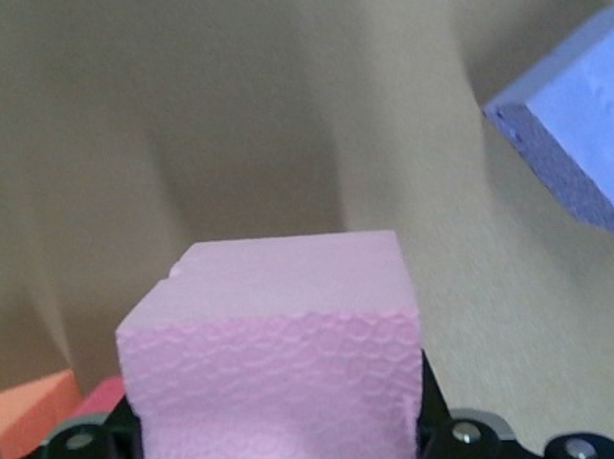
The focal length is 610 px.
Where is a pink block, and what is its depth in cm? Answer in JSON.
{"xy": [273, 356], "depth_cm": 11.6}
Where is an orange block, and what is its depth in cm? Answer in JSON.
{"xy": [14, 418], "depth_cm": 22.0}
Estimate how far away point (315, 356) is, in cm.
11.6
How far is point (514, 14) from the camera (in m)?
0.250
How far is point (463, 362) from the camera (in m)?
0.255
